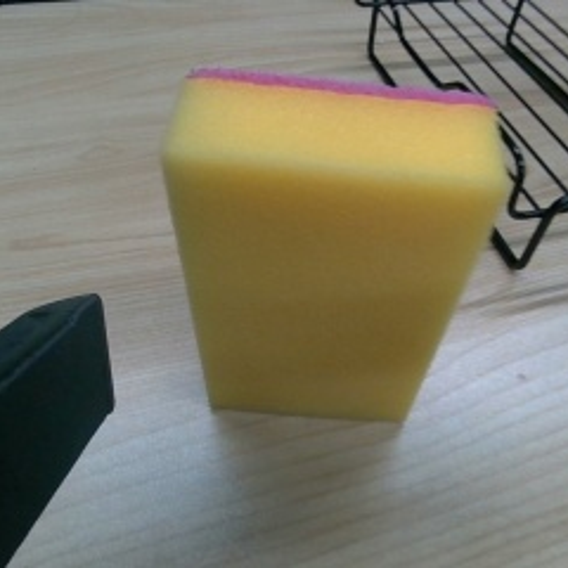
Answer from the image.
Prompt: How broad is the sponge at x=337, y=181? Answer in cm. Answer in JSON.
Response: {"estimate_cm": 6.8}

